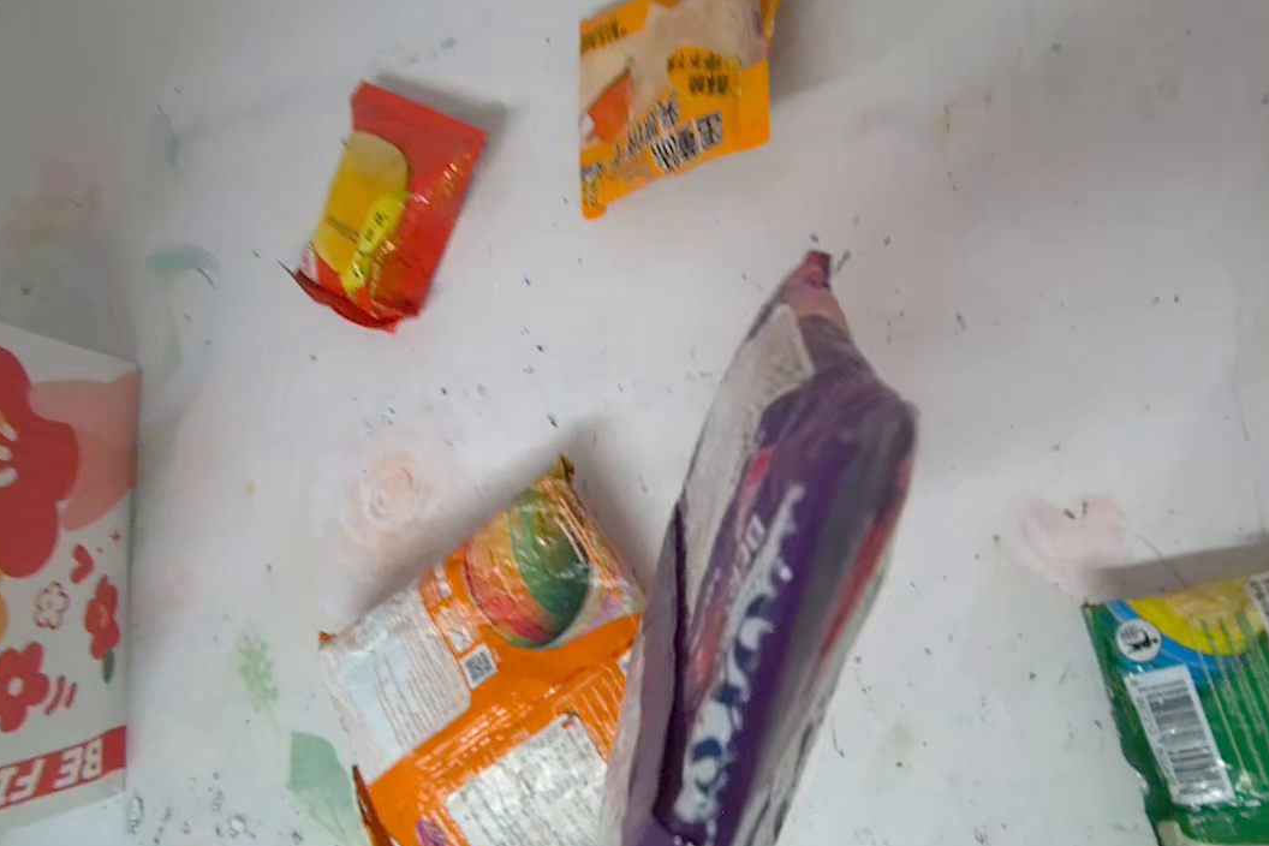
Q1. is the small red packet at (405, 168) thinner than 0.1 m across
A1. Yes.

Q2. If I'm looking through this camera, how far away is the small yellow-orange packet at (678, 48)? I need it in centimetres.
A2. Approximately 29.3 cm.

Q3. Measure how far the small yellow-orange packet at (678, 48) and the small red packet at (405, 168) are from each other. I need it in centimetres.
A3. I get 13.4 cm.

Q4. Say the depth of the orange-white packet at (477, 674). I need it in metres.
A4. It's 0.307 m away.

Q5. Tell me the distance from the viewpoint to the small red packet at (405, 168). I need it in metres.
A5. The depth is 0.350 m.

